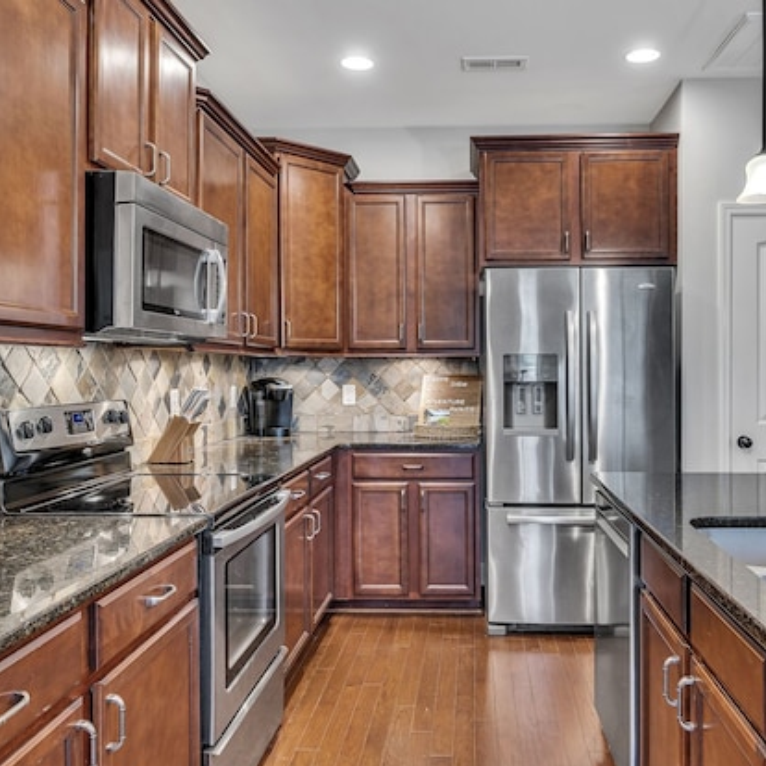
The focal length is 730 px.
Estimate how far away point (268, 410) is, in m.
4.039
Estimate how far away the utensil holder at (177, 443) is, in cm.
286.9
